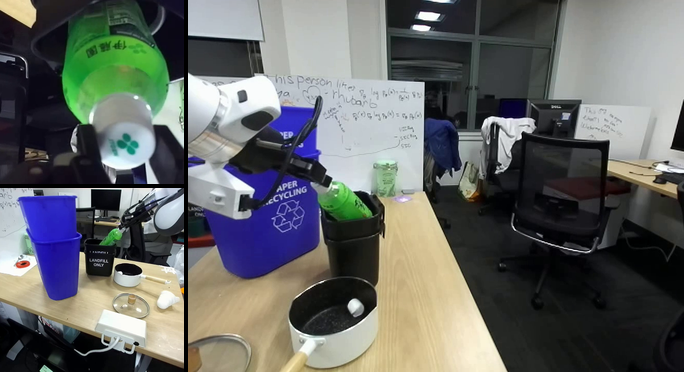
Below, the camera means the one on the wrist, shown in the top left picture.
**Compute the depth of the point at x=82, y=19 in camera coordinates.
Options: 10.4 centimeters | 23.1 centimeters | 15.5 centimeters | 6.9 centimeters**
23.1 centimeters

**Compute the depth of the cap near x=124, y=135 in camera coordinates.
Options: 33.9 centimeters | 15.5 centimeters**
15.5 centimeters

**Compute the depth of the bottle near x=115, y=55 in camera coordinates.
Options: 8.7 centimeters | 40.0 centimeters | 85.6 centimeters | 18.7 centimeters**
18.7 centimeters

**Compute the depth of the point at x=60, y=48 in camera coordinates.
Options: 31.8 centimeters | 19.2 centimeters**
31.8 centimeters

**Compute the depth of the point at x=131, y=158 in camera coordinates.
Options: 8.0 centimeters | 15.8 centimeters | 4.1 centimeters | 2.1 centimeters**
15.8 centimeters

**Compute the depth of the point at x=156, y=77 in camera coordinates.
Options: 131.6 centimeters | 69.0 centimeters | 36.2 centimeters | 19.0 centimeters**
19.0 centimeters

